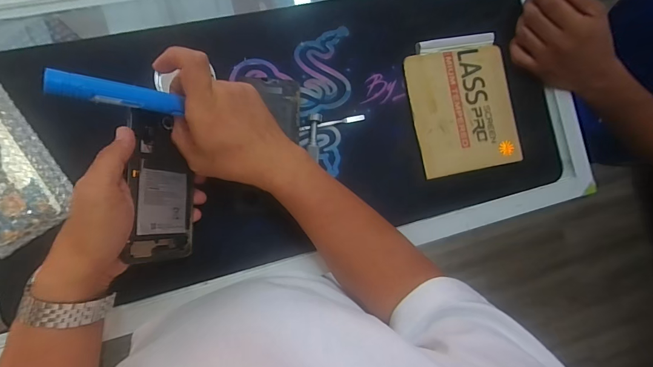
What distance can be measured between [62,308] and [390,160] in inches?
14.32

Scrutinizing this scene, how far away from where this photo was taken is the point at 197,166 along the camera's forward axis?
32.9cm

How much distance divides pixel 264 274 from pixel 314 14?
1.054 ft

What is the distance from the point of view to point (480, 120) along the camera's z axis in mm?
465

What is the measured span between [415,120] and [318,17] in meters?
0.178

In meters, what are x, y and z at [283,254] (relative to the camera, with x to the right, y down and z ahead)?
(-0.052, 0.086, 0.416)

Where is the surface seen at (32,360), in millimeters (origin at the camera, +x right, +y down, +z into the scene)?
(-226, 136, 264)

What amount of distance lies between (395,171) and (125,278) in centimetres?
34.1

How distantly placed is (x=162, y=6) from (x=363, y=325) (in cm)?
57.7

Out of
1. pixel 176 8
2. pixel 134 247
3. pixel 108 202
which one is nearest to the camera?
pixel 108 202

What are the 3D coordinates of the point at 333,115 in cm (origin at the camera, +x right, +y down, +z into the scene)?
(0.9, -8.5, 43.2)

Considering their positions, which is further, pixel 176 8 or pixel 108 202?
pixel 176 8

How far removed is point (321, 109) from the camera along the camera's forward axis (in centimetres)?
42.9

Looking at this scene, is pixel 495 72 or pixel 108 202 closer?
pixel 108 202

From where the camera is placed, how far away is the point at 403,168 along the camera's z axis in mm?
446

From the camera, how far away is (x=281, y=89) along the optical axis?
16.69 inches

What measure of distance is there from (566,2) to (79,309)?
617 mm

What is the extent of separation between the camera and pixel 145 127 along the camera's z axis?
32.4 cm

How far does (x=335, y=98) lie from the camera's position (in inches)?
17.08

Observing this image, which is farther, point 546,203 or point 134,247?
point 546,203

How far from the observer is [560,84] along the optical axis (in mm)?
486

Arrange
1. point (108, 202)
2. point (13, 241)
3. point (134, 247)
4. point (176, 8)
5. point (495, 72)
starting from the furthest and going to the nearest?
point (176, 8) > point (495, 72) > point (13, 241) > point (134, 247) > point (108, 202)

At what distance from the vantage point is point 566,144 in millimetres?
504
